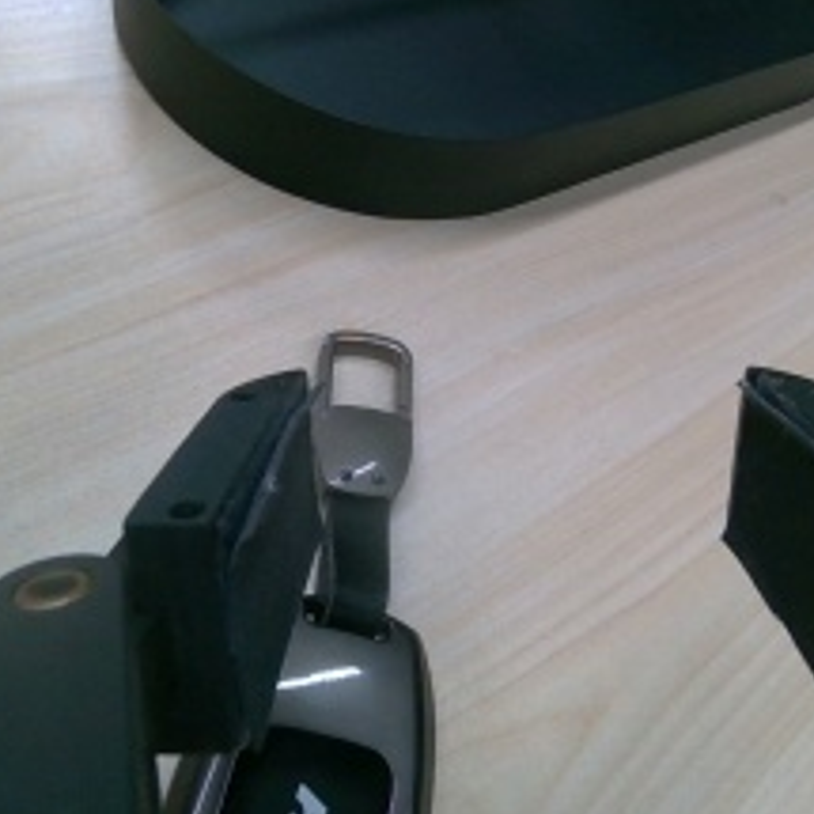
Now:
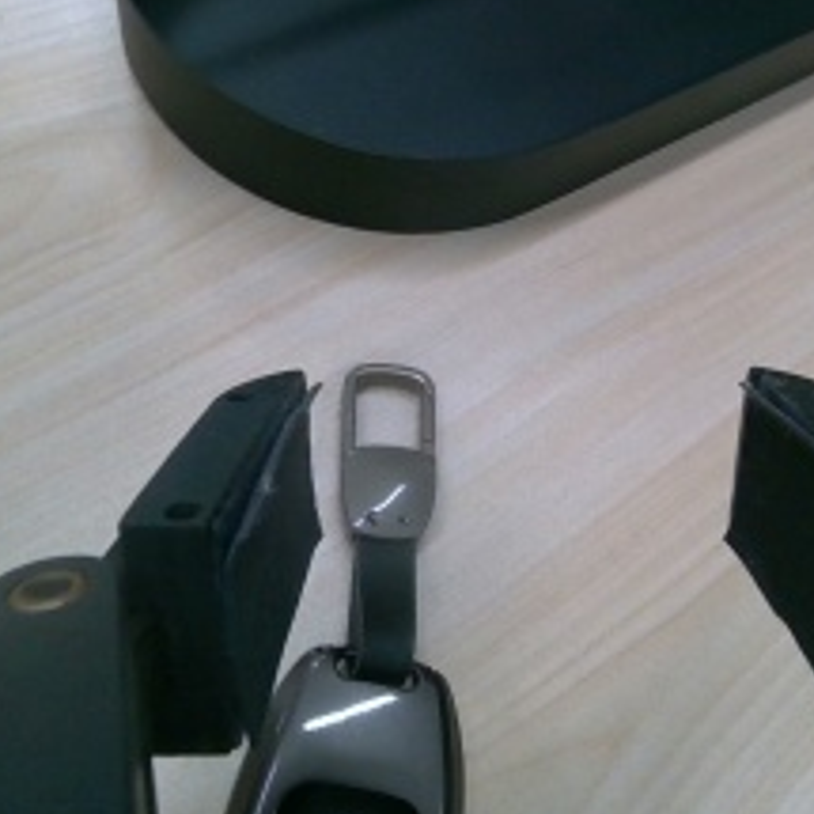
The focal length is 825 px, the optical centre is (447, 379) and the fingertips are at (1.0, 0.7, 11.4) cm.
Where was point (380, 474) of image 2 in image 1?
[355, 434]
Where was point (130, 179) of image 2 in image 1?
[112, 144]
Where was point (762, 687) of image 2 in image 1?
[734, 671]
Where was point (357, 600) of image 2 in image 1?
[329, 553]
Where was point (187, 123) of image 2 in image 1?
[176, 97]
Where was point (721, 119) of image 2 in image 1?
[688, 144]
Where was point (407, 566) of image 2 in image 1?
[380, 523]
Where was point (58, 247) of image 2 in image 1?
[34, 201]
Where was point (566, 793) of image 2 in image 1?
[537, 767]
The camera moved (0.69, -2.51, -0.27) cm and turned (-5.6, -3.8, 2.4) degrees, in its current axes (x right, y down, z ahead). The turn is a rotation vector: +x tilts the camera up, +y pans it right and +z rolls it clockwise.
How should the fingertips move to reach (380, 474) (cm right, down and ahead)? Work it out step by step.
Match in image 1: (355, 434)
Lens distortion: small
With the camera's turn undone = (355, 434) rotated by (5.6, 3.8, -2.4) degrees = (411, 356)
Shift in y = 356 − 474 = -118 px
Pixels from centre = 356 − 379 = -23 px
Depth = (focal length × move down − pixels from centre × move ahead) / shift = (825 × (-2.51) − (-23) × (-0.27)) / (-118) = (-2070.75 − 6.21) / (-118) = -2076.96 / (-118) = 17.6 cm
Right of the camera = (x − centre x) × depth / focal length = (380 − 447) × 17.6 / 825 = -1.4 cm
Down from the camera = (y − centre y) × depth / focal length = (474 − 379) × 17.6 / 825 = 2.0 cm
From the fingertips = (right, down, depth) − fingertips = (-1.4, 2.0, 17.6) − (1.0, 0.7, 11.4) = (-2.4, 1.3, 6.2) cm
Would closing now pinch that exact spot? no
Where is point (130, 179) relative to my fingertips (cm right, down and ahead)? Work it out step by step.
Match in image 1: (112, 144)
Lens distortion: small
With the camera's turn undone = (112, 144) rotated by (5.6, 3.8, -2.4) degrees = (153, 75)
Shift in y = 75 − 179 = -104 px
Pixels from centre = 75 − 379 = -304 px
Depth = (focal length × move down − pixels from centre × move ahead) / shift = (825 × (-2.51) − (-304) × (-0.27)) / (-104) = (-2070.75 − 82.08) / (-104) = -2152.83 / (-104) = 20.7 cm
Right of the camera = (x − centre x) × depth / focal length = (130 − 447) × 20.7 / 825 = -8.0 cm
Down from the camera = (y − centre y) × depth / focal length = (179 − 379) × 20.7 / 825 = -5.0 cm
From the fingertips = (right, down, depth) − fingertips = (-8.0, -5.0, 20.7) − (1.0, 0.7, 11.4) = (-9.0, -5.7, 9.3) cm
Would closing now pinch that exact spot? no
